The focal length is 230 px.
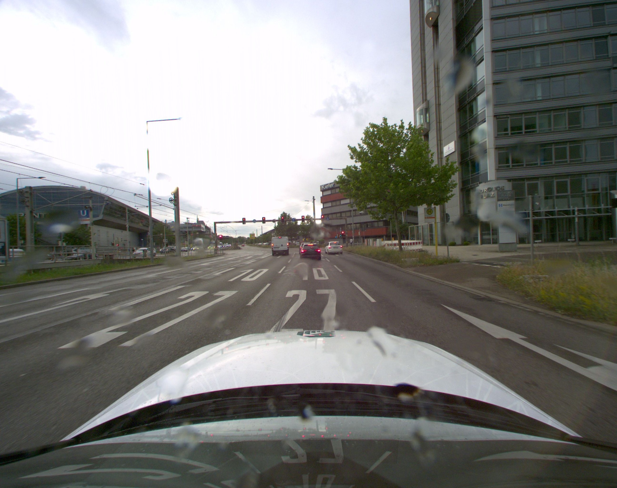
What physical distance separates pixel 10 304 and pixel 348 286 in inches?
372

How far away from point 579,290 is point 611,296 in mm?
446

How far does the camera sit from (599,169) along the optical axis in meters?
23.5

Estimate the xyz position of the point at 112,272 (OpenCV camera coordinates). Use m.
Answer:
(-11.51, 1.70, 13.30)

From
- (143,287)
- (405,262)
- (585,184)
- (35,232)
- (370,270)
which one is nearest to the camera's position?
(143,287)

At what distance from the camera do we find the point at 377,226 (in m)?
64.7

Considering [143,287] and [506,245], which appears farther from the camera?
[506,245]

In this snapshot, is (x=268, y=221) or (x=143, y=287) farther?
(x=268, y=221)

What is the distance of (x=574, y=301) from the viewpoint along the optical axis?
465 centimetres

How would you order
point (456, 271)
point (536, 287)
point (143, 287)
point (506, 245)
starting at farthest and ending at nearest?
point (506, 245) > point (456, 271) > point (143, 287) > point (536, 287)

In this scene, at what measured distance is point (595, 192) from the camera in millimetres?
24940

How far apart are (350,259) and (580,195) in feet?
97.4

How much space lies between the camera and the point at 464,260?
13864 millimetres

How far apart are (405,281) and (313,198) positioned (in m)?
46.5

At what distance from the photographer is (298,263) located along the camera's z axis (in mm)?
16171

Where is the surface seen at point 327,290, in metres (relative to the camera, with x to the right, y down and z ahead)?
(0.46, 1.48, 7.31)

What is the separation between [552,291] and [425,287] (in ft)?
9.60

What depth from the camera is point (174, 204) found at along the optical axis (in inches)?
918

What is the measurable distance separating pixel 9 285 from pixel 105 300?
20.3 ft

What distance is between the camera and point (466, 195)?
98.8 feet

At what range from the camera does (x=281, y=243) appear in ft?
90.1

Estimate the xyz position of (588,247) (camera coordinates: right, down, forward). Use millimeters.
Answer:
(19483, 354, 16335)

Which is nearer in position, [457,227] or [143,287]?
[143,287]
